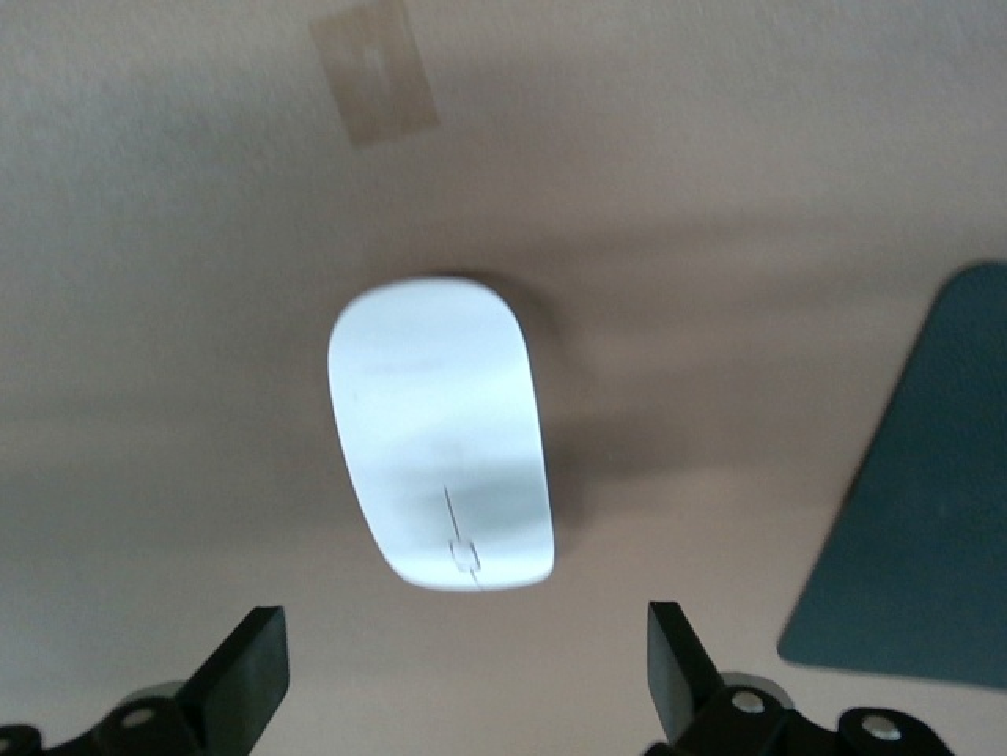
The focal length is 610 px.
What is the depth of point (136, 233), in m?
0.170
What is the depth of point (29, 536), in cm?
23.0
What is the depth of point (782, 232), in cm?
15.9
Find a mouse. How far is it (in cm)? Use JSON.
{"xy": [435, 408], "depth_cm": 17.5}
